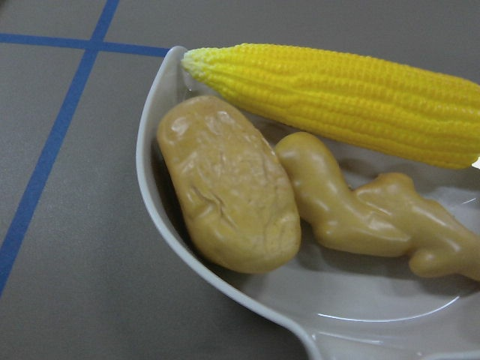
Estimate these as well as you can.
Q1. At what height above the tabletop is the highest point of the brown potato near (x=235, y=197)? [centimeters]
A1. Its top is 6.2 centimetres up.

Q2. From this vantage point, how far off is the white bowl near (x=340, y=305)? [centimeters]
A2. It's about 18.4 centimetres away.

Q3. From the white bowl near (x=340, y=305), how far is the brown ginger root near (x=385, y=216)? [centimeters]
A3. My estimate is 5.3 centimetres.

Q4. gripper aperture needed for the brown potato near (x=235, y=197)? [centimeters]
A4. Maybe 4.8 centimetres.

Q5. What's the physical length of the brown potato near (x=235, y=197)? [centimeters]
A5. That's around 8.6 centimetres.

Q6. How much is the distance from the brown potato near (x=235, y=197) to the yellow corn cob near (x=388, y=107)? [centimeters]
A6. It's about 9.5 centimetres.

